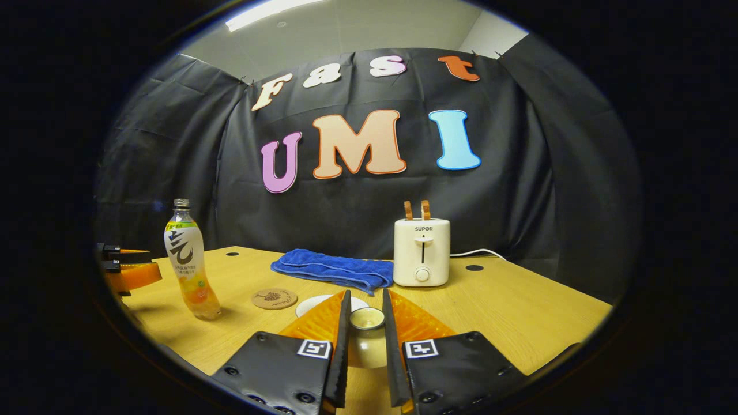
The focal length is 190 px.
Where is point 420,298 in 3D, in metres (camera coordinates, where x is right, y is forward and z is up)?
(0.108, 0.337, -0.205)

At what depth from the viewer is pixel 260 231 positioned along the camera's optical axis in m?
0.85

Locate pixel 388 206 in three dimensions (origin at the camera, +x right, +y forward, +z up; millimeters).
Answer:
(79, 723, 24)

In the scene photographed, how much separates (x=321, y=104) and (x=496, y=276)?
1.07 meters

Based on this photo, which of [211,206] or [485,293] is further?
[211,206]

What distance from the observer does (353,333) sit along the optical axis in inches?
3.98

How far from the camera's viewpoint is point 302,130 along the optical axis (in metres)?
0.79

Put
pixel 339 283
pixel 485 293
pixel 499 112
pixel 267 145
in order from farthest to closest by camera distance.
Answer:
1. pixel 267 145
2. pixel 499 112
3. pixel 339 283
4. pixel 485 293

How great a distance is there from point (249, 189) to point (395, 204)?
78.8cm

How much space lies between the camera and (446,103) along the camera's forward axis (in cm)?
65.6

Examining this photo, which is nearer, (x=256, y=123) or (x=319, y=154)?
(x=319, y=154)

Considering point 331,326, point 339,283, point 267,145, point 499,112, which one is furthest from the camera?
point 267,145

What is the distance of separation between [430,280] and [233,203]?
3.662 ft

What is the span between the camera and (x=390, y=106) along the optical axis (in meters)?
0.70

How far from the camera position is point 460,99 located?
63.2cm

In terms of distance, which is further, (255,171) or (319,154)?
(255,171)

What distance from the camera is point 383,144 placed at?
0.71 metres

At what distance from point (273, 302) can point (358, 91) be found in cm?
99.3

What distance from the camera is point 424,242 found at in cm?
38.7

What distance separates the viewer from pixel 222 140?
0.96m

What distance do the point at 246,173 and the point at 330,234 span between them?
2.166 ft

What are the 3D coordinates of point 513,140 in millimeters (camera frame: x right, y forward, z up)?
(572, 514, 322)

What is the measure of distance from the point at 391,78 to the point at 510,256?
1083 mm
